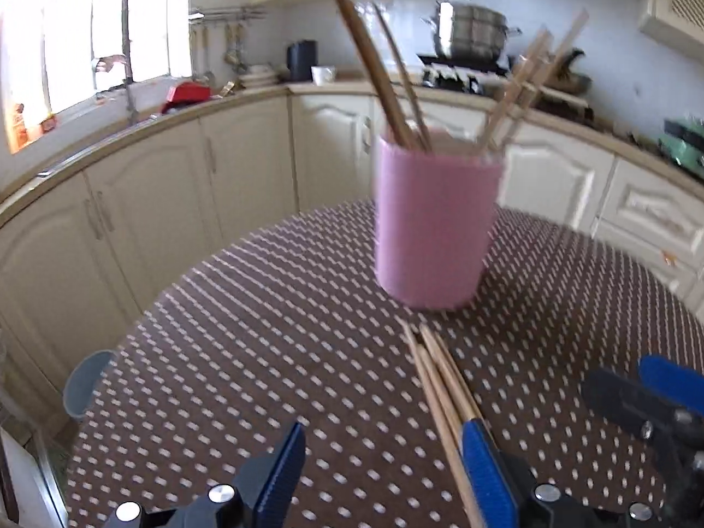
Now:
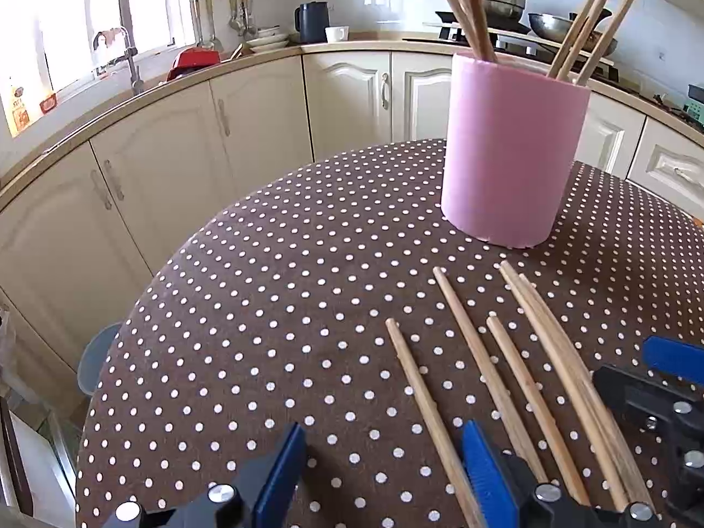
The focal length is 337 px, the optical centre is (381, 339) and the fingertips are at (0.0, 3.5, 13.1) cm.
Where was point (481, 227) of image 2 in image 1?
[406, 293]
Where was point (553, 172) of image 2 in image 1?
[469, 244]
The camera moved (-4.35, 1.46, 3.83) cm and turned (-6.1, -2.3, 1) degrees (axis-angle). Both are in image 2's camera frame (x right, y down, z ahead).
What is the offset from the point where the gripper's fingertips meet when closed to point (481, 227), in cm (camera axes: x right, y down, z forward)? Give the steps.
Same point in image 1: (406, 293)
Lens distortion: too large to triangulate
Depth ≈ 19.2 cm
Right of the camera ≈ 6.2 cm
Down from the camera ≈ -6.9 cm
From the fingertips = (right, down, depth) − fingertips = (6.2, -6.9, 19.2) − (0.0, 3.5, 13.1) = (6.2, -10.4, 6.1) cm
Would closing now pinch that exact spot? no
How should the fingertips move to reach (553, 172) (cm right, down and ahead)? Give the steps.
Same point in image 1: (469, 244)
Lens distortion: too large to triangulate
Depth ≈ 15.6 cm
Right of the camera ≈ 9.8 cm
Down from the camera ≈ -9.5 cm
From the fingertips = (right, down, depth) − fingertips = (9.8, -9.5, 15.6) − (0.0, 3.5, 13.1) = (9.8, -13.0, 2.5) cm
Would closing now pinch that exact spot? no
